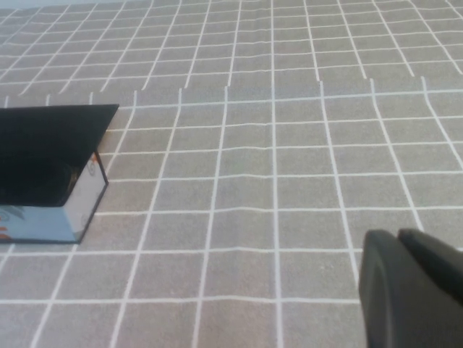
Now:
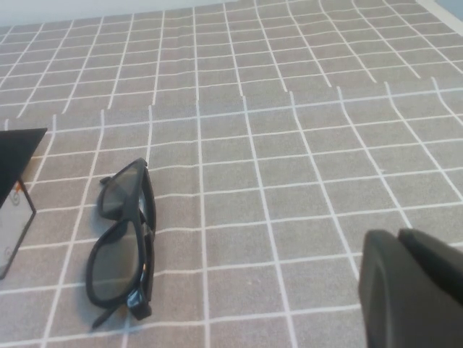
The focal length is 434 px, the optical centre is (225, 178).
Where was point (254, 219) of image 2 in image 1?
[327, 205]
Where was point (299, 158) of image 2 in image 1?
[378, 147]
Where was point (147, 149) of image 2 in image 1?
[221, 129]
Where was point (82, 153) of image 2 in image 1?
[159, 129]
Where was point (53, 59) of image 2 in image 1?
[133, 37]
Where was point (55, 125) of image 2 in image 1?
[135, 100]
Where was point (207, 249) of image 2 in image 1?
[280, 230]
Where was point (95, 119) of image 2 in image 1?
[173, 97]
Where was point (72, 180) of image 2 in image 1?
[151, 154]
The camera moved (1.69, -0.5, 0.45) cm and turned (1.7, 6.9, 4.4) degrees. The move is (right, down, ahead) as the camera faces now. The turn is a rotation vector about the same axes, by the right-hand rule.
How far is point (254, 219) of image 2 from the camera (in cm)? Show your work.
Match in image 1: (327, 205)
Lens distortion: small
With the camera's turn undone = (327, 205) rotated by (-1.7, -6.9, -4.4) degrees = (276, 211)
Shift in x = 276 - 254 = 22 px
Pixels from centre = 276 - 225 = 51 px
Depth = (focal length * move right - pixels from centre * move ahead) / shift = (434 * 1.69 - 51 * 0.45) / 22 = (733.46 - 22.95) / 22 = 710.51 / 22 = 32.3 cm
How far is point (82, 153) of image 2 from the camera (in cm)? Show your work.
Match in image 1: (159, 129)
Lens distortion: small
With the camera's turn undone = (159, 129) rotated by (-1.7, -6.9, -4.4) degrees = (101, 148)
Shift in x = 101 - 82 = 19 px
Pixels from centre = 101 - 225 = -124 px
Depth = (focal length * move right - pixels from centre * move ahead) / shift = (434 * 1.69 - (-124) * 0.45) / 19 = (733.46 - (-55.8)) / 19 = 789.26 / 19 = 41.5 cm
